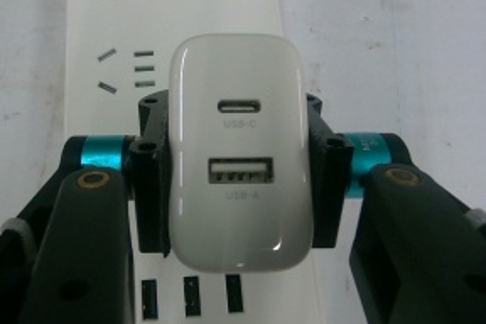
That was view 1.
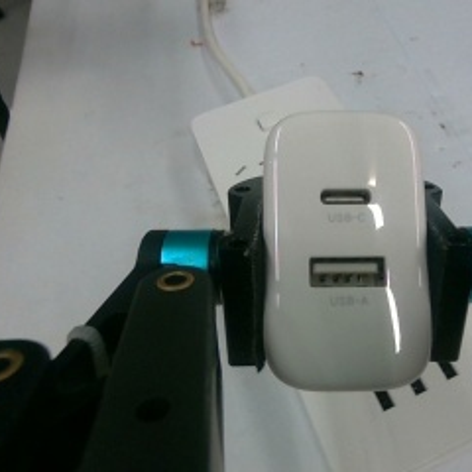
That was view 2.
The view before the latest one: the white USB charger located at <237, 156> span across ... 3.2 centimetres.
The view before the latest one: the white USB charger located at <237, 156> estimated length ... 5.9 centimetres.
